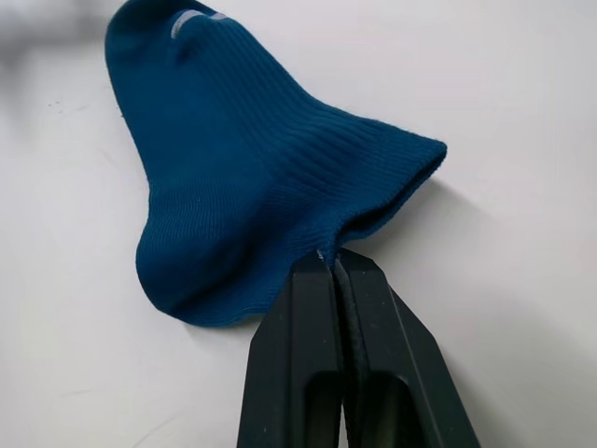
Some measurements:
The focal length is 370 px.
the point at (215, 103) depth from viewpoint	151 mm
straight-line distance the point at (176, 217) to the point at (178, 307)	29 mm
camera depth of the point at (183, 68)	168 mm
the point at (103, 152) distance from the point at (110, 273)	71 mm
